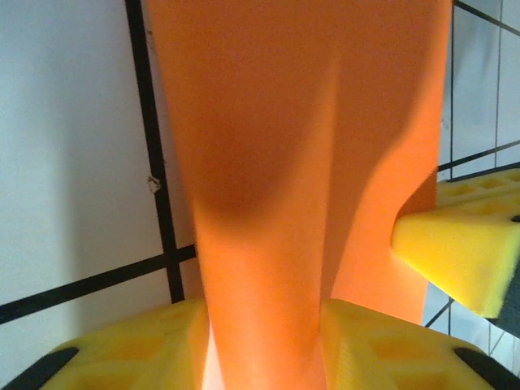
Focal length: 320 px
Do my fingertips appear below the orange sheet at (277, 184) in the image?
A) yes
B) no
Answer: A
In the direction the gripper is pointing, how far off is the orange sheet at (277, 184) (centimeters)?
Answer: 1.5 cm
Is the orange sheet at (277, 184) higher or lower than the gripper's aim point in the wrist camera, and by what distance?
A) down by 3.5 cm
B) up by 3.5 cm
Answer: B
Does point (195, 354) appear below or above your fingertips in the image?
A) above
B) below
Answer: B
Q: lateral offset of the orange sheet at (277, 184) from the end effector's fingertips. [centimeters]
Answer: right by 0.4 cm
